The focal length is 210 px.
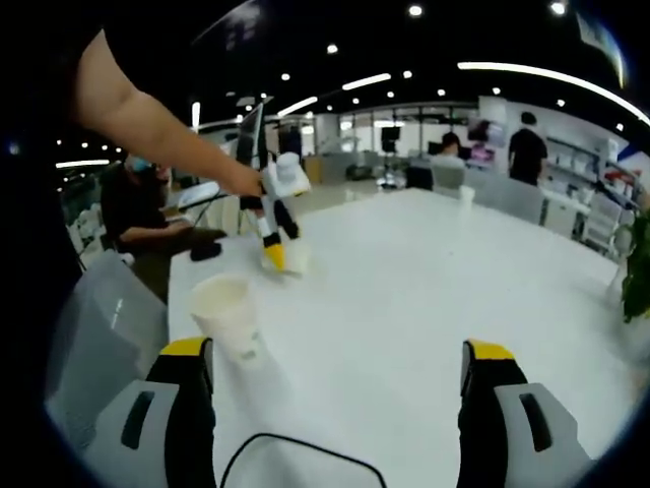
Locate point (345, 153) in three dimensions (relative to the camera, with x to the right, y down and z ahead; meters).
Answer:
(0.286, -2.467, 5.250)

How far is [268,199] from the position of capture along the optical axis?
1.216ft

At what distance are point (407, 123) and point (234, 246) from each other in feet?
20.181

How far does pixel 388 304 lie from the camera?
13.33 inches

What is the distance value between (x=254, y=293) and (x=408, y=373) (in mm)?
293

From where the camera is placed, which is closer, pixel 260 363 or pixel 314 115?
pixel 260 363

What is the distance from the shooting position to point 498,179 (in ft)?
2.575

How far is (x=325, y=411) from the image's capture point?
18.3 centimetres

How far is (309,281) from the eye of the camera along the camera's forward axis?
0.409 meters

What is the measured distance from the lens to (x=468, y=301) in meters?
0.322

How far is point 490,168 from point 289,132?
514.5 centimetres

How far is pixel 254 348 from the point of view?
221 millimetres

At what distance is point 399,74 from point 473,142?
233.7cm

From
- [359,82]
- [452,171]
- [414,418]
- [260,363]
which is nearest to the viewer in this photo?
[414,418]

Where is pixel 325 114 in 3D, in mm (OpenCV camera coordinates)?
(-274, -3898, 5454)

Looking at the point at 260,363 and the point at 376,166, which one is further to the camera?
the point at 376,166

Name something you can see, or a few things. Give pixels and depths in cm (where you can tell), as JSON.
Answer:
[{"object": "clear plastic bag", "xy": [102, 336]}, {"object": "printed cup", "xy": [293, 259], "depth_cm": 42.1}]

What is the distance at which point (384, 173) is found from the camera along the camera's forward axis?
5.351 meters
